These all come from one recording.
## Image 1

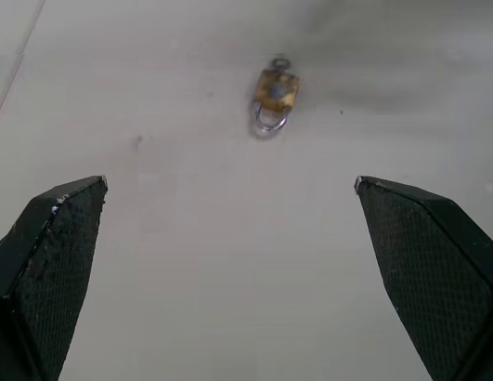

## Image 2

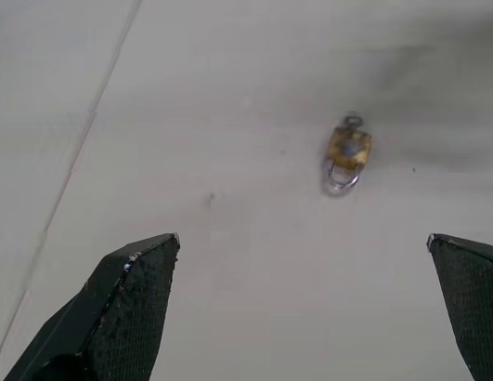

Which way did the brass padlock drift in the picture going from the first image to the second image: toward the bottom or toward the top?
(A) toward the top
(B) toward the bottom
B

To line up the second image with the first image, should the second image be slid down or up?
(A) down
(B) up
B

